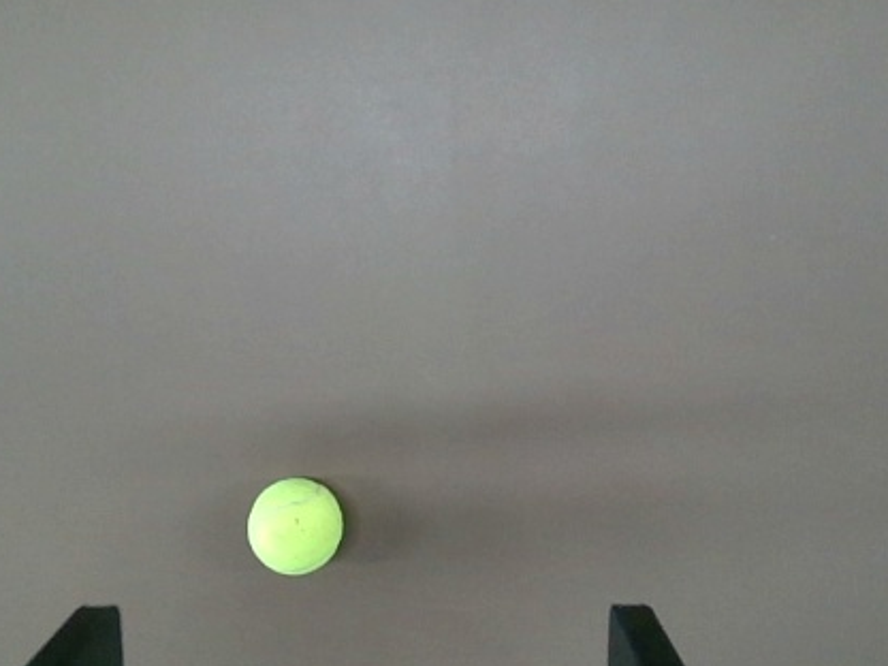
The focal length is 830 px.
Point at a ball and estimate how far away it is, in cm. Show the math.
Location: (295, 528)
Edge pixels: (284, 575), (308, 476)
Apparent span = sqrt((308 - 284)^2 + (575 - 476)^2) = 102 px
Actual span: about 6.9 cm
Depth = focal length * actual span / apparent span = 830 * 6.9 / 102 = 56.1 cm
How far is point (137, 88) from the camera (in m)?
0.59
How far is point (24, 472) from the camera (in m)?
0.62
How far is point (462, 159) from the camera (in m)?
0.59
